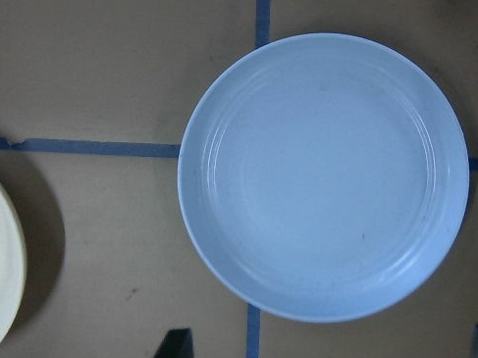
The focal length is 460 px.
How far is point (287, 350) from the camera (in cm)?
35.8
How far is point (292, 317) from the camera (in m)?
0.33
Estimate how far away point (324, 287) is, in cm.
34.1
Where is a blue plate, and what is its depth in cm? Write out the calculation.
Pixel: (323, 166)
Edge pixels: (178, 177), (468, 177)
Apparent size = 468 − 178 = 290 px
True size ≈ 20.4 cm
Distance = focal length × true size ÷ apparent size = 460 × 20.4 ÷ 290 = 32.4 cm
